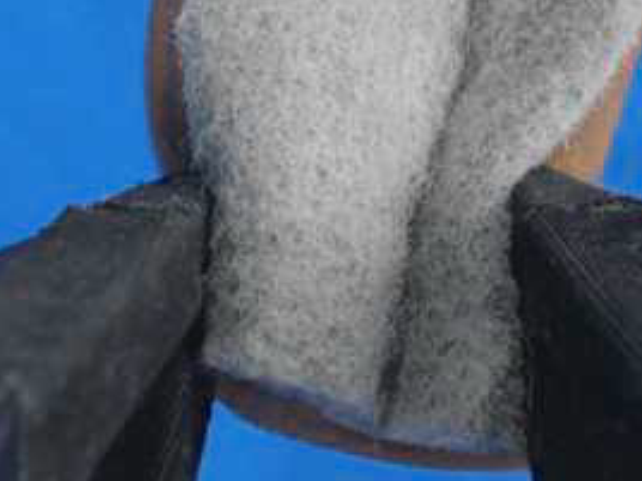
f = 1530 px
<question>What distance is the spot at (542,240) from the camera at? Answer in mm. Tell me briefly.</question>
<answer>Depth: 132 millimetres.</answer>
<question>Out of the spot at (219,147) and the spot at (101,84), which is closer in? Answer in a sentence.</question>
<answer>The spot at (219,147) is closer.</answer>
<question>If you measured straight from the spot at (22,453) to the spot at (219,147) with a ruler, what would you get? Answer in mm. Tell me briefly.</question>
<answer>approx 47 millimetres</answer>
<question>Which is at less depth: the spot at (219,204) or the spot at (624,345)? Answer in a sentence.</question>
<answer>It looks like the spot at (624,345) is nearer.</answer>
<question>Tell which is farther away: the spot at (22,453) or the spot at (549,398). Answer in a sentence.</question>
<answer>I think the spot at (549,398).</answer>
<question>Distance, the spot at (549,398) to the spot at (624,345)? Answer in mm. Tell me briefly.</question>
<answer>Around 29 millimetres, point to point.</answer>
